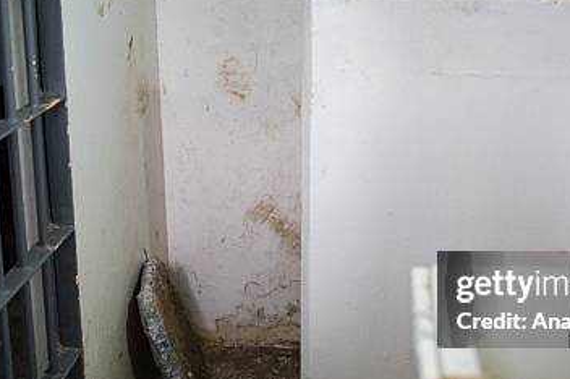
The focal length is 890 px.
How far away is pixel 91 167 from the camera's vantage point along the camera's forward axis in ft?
7.61

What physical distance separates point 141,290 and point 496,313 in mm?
1525

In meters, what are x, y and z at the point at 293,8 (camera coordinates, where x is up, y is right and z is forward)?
(0.60, 0.03, 2.97)

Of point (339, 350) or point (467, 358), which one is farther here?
point (339, 350)

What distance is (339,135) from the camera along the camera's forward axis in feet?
6.53

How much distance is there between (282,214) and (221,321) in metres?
0.47

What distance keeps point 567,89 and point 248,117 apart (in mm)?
1412

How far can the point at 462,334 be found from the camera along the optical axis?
4.06 ft

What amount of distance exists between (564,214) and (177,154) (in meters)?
1.57

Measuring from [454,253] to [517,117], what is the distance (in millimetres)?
352

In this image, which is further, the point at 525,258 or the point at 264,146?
the point at 264,146

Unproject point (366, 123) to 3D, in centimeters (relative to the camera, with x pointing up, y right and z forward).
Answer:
(15, 18, 197)

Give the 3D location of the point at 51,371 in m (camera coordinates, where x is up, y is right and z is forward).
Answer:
(-0.43, -0.55, 2.16)

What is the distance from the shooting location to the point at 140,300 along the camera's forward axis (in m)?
2.69

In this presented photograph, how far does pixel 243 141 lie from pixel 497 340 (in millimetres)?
1885

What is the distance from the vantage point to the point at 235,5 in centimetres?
299

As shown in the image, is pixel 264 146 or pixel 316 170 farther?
pixel 264 146

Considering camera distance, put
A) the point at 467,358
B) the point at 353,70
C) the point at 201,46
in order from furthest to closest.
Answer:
1. the point at 201,46
2. the point at 353,70
3. the point at 467,358

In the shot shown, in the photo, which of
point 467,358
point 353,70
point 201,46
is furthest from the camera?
point 201,46

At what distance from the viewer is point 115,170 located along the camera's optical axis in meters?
2.56

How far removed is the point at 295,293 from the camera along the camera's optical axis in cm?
327

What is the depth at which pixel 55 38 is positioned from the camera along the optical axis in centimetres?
206

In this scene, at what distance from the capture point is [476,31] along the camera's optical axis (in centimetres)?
189
